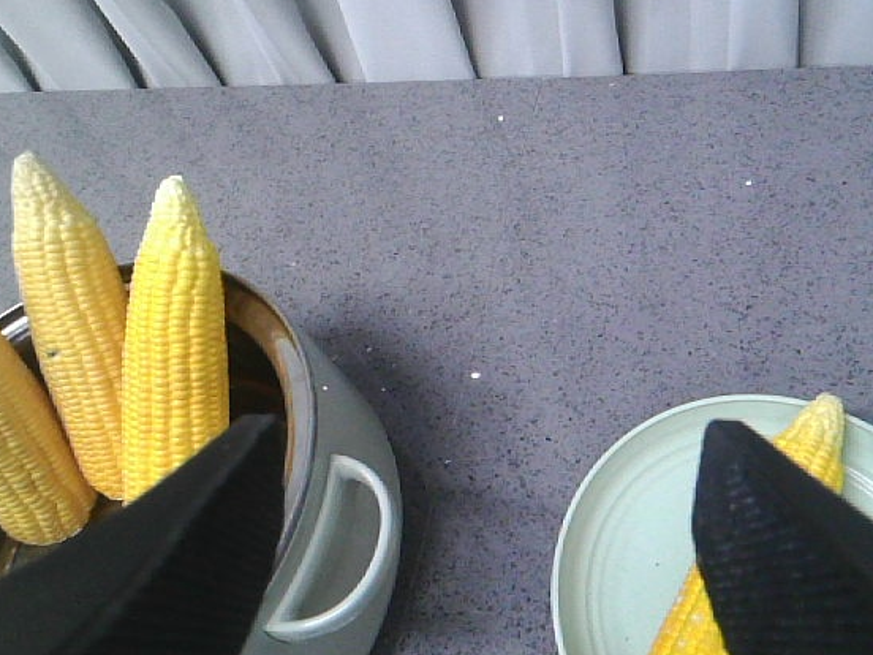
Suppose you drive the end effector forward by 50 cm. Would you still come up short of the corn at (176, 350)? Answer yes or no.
No
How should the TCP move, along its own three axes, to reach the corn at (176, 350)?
14.0 cm left / 8.6 cm down / 21.8 cm forward
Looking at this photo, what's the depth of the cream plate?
39.3 cm
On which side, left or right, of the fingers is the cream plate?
Right
